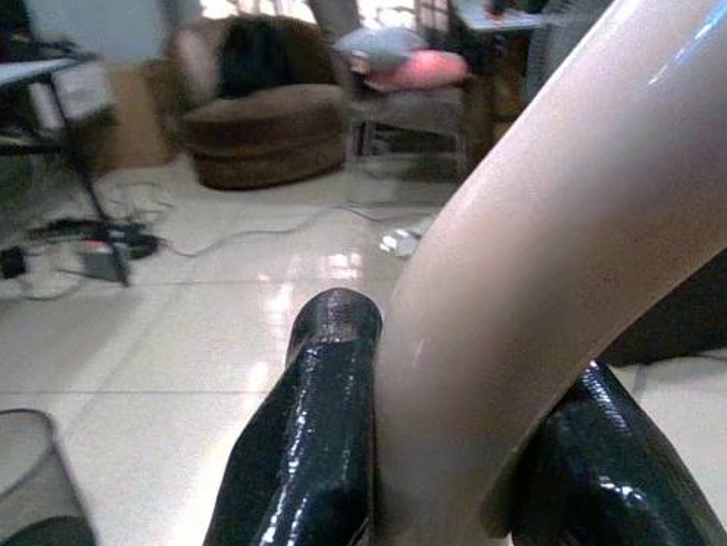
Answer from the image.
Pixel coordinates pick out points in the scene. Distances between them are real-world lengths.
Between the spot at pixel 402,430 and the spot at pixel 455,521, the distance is 1.3 cm.
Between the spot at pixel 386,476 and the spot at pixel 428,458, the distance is 0.8 cm.
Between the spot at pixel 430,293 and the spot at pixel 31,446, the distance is 106.6 cm.
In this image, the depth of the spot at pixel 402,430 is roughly 6.7 cm.
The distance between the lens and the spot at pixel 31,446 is 94.8 cm.
